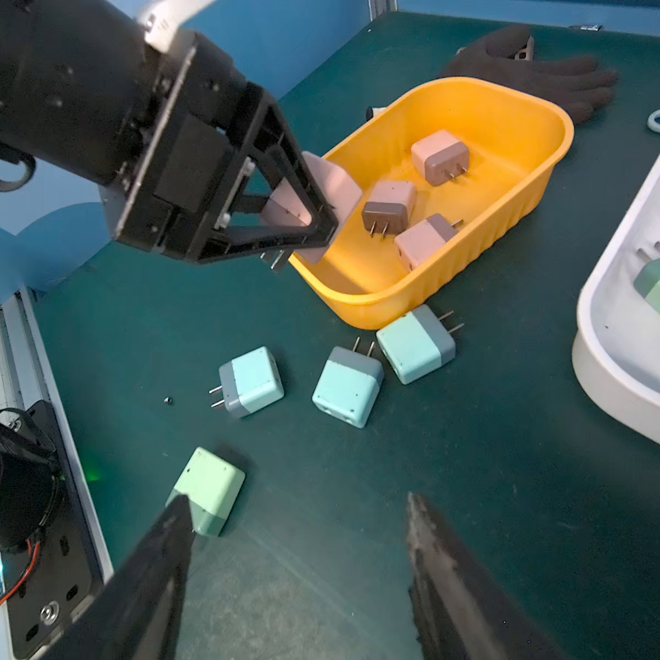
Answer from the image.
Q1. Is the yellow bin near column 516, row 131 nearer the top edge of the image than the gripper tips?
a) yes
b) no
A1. a

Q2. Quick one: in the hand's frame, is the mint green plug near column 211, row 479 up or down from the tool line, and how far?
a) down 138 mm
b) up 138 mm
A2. a

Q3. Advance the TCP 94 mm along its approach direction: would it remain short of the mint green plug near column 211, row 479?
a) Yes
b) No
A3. a

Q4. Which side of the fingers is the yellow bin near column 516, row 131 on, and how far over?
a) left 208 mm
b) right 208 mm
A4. b

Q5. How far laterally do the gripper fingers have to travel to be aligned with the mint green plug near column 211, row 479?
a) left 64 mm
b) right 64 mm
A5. a

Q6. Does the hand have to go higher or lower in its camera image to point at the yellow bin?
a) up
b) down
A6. a

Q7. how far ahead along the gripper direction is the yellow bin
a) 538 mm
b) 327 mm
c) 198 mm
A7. b

